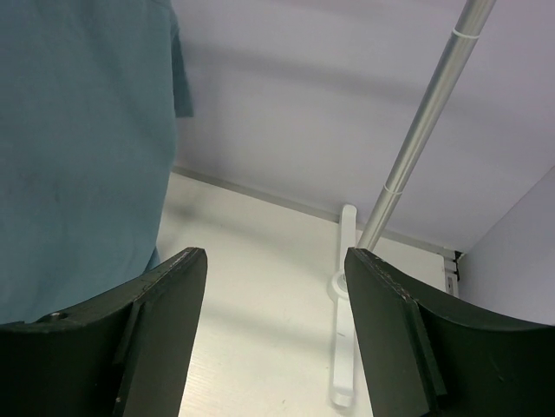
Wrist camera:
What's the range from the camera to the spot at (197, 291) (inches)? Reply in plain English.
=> Looks like 5.3 inches.
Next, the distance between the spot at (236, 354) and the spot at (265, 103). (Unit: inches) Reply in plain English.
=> The distance is about 16.0 inches.
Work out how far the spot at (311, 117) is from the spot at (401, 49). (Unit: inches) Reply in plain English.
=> About 6.8 inches, straight-line.
